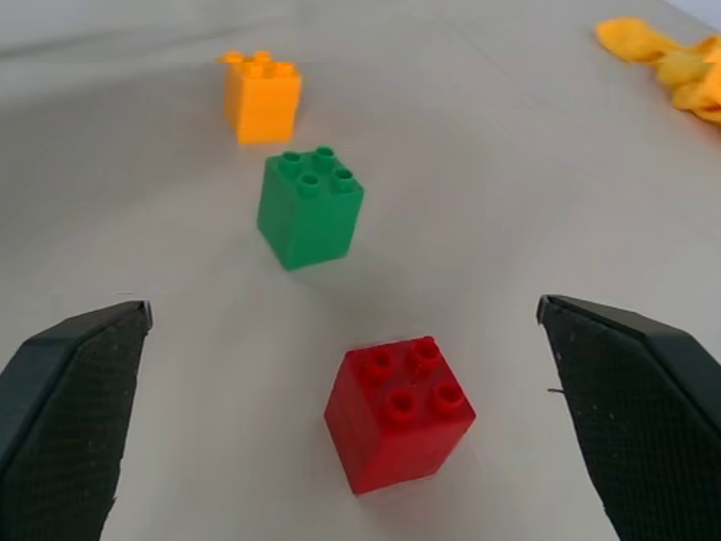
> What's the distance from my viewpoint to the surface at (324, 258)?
25.0cm
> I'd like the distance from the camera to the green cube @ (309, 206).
22.5cm
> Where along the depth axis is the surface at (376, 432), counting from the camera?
16.6cm
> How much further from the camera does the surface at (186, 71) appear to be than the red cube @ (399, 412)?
18.3cm
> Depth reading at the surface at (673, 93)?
48.4cm
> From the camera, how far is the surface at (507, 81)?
44.4cm
